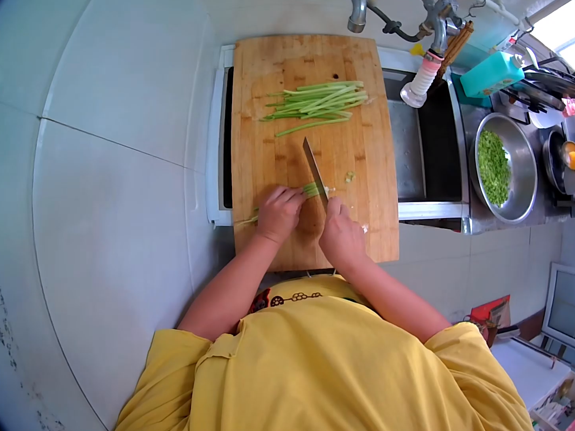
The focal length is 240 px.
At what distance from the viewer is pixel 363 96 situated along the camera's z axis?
1.567ft

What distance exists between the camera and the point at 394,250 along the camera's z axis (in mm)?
508

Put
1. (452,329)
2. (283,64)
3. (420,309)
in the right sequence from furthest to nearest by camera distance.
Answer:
(283,64) → (420,309) → (452,329)

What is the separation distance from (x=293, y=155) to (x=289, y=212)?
0.480 ft

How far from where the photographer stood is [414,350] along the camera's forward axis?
0.645 feet

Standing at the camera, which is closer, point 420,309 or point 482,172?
point 420,309

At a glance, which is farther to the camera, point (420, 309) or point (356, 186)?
point (356, 186)

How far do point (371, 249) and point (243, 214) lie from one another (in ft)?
0.94

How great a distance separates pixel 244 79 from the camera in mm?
492

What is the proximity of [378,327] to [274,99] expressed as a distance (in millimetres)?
477

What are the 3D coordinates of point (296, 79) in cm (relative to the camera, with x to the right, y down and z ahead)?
(1.6, -30.7, 48.9)

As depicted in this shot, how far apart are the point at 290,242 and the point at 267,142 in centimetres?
21.7

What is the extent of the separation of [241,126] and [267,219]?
0.714ft

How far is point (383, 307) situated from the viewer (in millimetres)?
333

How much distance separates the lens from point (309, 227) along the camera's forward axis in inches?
19.89

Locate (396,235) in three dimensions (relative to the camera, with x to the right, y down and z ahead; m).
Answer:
(0.243, 0.045, 0.505)

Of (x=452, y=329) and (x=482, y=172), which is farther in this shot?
(x=482, y=172)

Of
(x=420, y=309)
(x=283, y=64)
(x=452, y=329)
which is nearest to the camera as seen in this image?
(x=452, y=329)

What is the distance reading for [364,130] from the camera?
49.5 cm

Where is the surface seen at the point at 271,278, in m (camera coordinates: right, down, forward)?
(-0.041, 0.158, 0.599)

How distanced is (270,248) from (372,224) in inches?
9.01

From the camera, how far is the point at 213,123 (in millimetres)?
512

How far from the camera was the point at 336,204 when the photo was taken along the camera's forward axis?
39.7 centimetres
